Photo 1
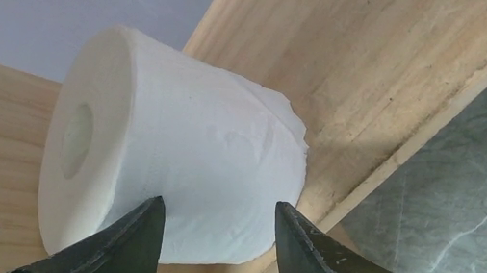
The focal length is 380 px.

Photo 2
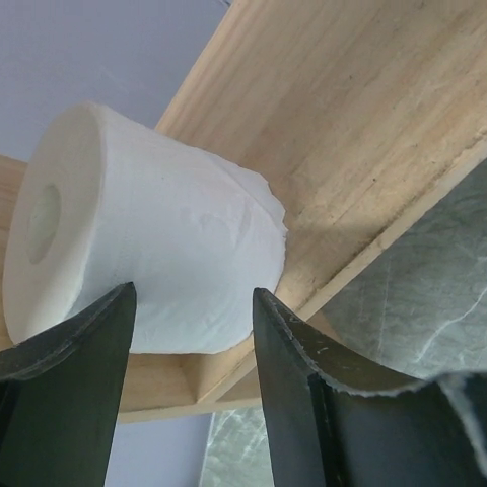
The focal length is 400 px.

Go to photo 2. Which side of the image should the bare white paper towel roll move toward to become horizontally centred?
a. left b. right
b. right
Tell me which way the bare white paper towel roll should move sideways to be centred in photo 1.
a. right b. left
a. right
